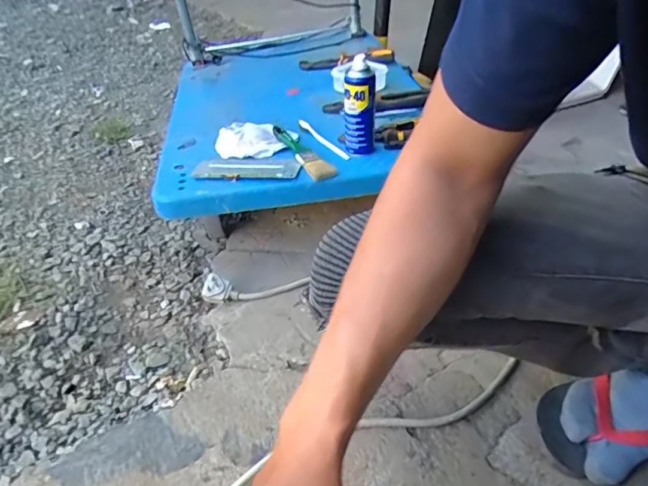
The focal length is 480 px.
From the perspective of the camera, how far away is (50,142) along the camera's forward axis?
126.4cm

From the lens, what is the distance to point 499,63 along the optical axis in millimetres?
294

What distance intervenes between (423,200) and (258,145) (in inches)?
21.55

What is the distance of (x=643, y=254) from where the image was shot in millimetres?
409

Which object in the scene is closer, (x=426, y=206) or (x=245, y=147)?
(x=426, y=206)

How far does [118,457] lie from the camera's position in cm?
56.6

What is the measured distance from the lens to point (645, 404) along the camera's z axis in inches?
22.46

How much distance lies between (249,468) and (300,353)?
0.185m

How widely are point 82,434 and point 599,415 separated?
64.7cm

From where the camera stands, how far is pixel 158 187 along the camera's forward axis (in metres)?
0.790

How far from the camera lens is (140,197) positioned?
3.577ft

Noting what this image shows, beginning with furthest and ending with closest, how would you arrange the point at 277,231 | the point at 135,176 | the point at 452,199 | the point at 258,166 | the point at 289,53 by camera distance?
the point at 289,53 > the point at 135,176 > the point at 277,231 > the point at 258,166 > the point at 452,199

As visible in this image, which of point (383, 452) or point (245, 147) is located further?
point (245, 147)

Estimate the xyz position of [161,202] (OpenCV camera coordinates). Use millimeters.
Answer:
(-263, -66, 762)

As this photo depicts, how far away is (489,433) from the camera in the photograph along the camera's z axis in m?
0.615

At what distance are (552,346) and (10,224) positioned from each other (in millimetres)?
1028

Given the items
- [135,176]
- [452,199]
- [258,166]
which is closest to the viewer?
[452,199]

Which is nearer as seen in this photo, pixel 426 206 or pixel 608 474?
pixel 426 206

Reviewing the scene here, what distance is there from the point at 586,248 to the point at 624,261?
0.030m

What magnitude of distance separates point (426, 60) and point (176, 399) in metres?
1.328

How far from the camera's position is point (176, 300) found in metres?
0.829

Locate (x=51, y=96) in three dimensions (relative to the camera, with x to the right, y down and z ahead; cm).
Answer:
(-88.2, -47.5, 152.0)

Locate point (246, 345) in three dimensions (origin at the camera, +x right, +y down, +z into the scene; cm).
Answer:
(-11.8, 15.5, 72.0)
